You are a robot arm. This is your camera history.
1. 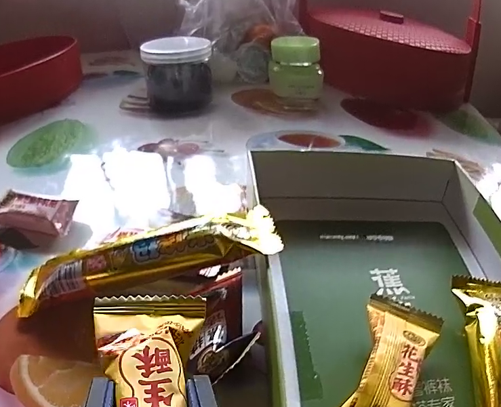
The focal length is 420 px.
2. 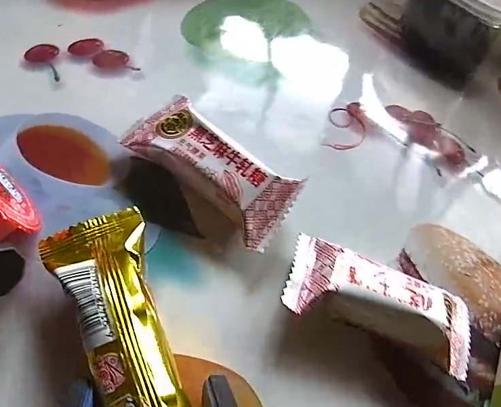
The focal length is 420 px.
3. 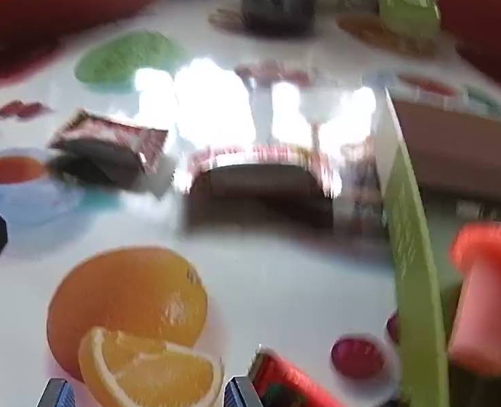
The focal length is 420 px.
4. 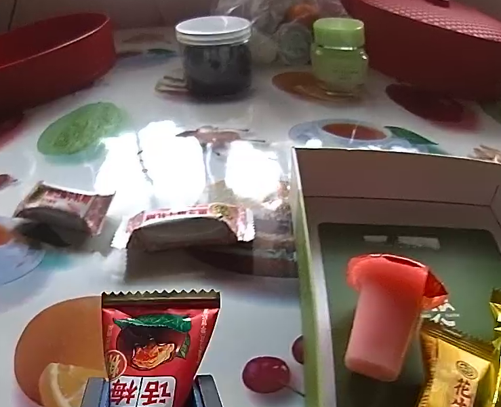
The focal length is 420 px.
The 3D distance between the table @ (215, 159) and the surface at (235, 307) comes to 13 cm.
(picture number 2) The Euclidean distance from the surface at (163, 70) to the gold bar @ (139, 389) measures 16 cm.
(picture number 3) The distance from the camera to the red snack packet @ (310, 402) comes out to 11 cm.
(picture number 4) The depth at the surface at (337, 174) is 25 cm.
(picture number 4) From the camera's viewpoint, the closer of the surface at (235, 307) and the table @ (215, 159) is the surface at (235, 307).
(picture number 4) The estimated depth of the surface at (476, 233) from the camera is 24 cm.
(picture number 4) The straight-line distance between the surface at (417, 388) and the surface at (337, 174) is 13 cm.
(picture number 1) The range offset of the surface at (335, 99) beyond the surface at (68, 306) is 24 cm.
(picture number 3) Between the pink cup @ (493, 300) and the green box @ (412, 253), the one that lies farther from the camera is the green box.
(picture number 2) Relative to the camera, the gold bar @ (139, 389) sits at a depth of 10 cm.
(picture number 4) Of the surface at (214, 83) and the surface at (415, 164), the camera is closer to the surface at (415, 164).
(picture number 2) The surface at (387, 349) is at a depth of 14 cm.
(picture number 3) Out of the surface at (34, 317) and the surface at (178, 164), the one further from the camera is the surface at (178, 164).
